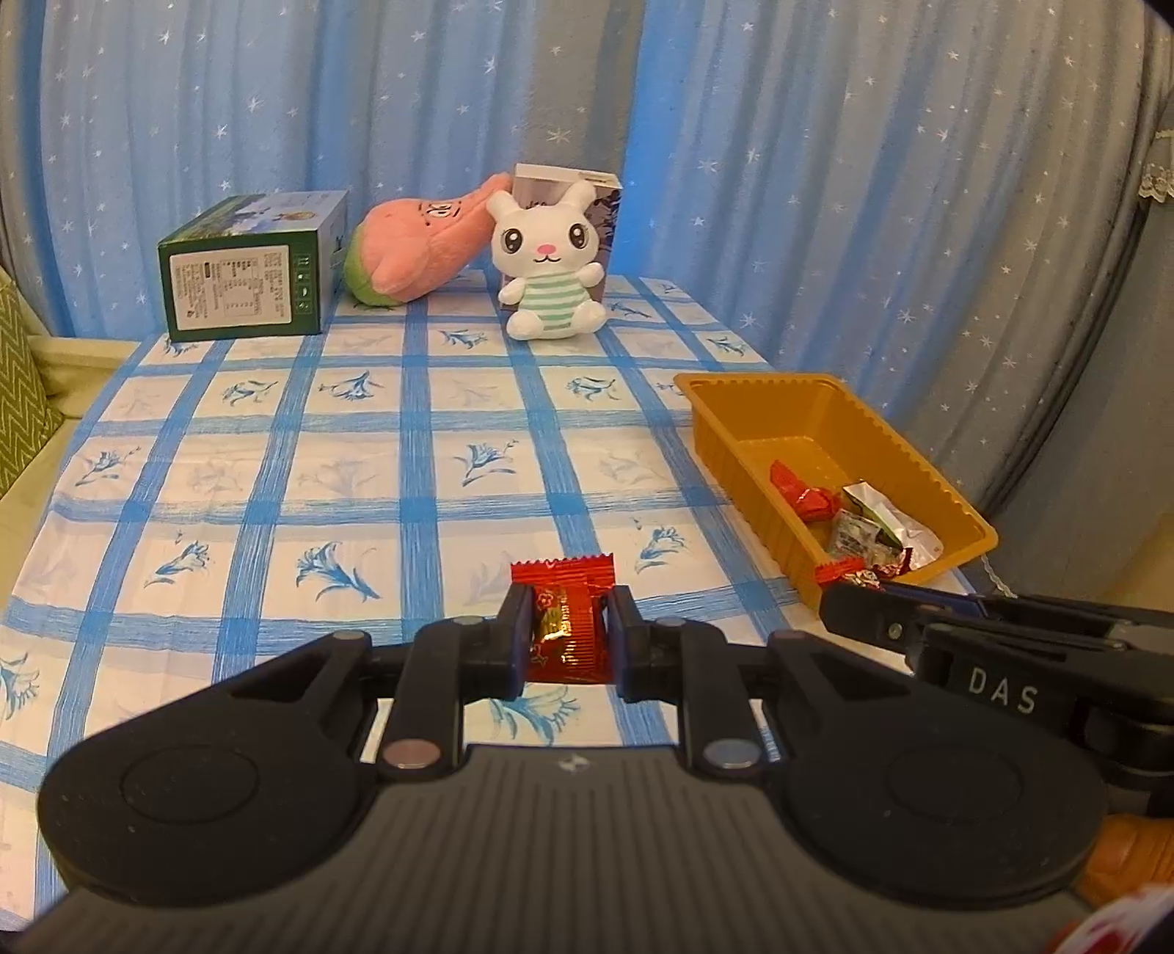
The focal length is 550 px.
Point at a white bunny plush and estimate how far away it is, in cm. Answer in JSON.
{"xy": [548, 246], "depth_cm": 59.1}
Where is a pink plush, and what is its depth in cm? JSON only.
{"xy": [409, 246], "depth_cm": 61.5}
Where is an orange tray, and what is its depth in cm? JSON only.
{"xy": [805, 422], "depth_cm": 57.3}
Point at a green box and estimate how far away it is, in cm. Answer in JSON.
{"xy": [254, 266], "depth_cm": 51.8}
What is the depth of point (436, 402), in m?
0.518
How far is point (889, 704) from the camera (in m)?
0.064
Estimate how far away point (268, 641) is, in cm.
29.3
